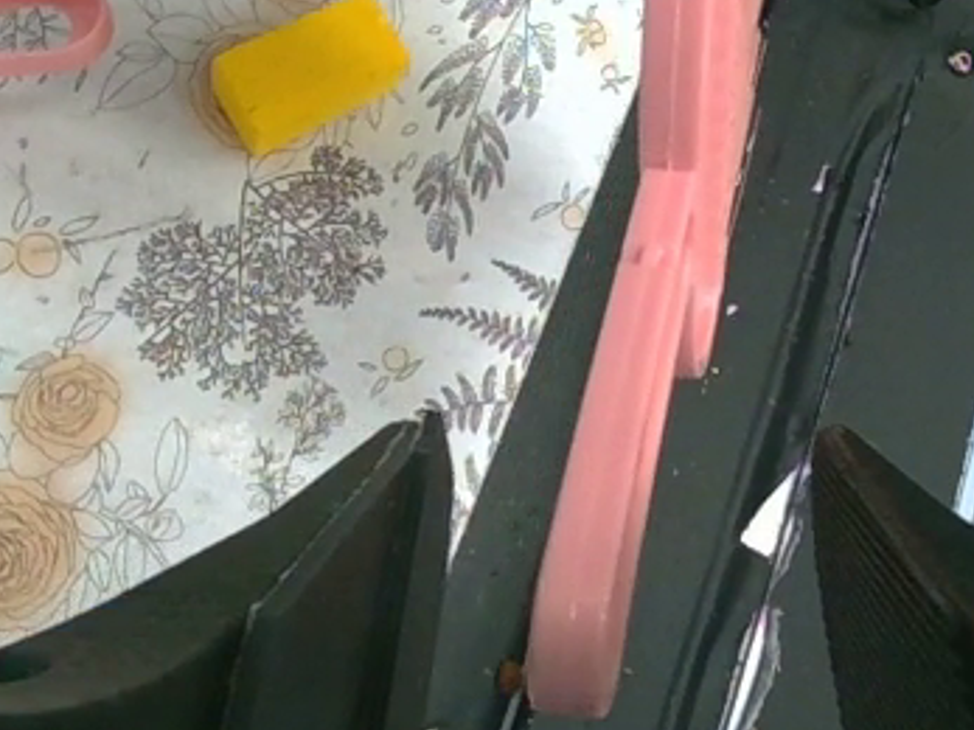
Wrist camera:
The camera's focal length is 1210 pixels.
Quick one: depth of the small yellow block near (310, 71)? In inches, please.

Depth: 13.5 inches.

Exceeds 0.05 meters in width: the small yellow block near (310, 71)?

no

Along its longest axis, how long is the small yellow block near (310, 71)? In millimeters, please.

It's 55 millimeters long.

